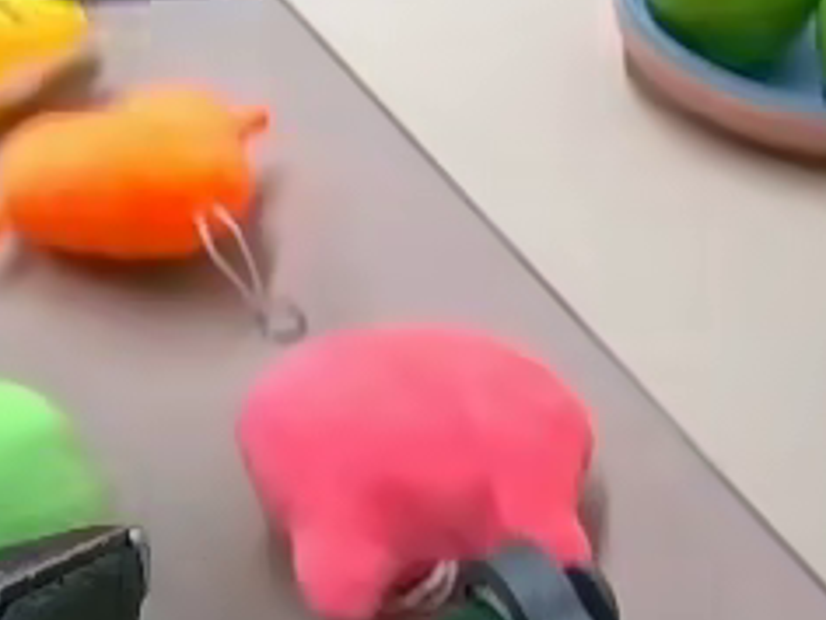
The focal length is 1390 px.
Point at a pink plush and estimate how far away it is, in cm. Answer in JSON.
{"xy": [404, 450], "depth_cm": 34.4}
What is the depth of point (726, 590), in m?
0.37
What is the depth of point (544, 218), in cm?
49.6
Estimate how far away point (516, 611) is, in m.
0.28
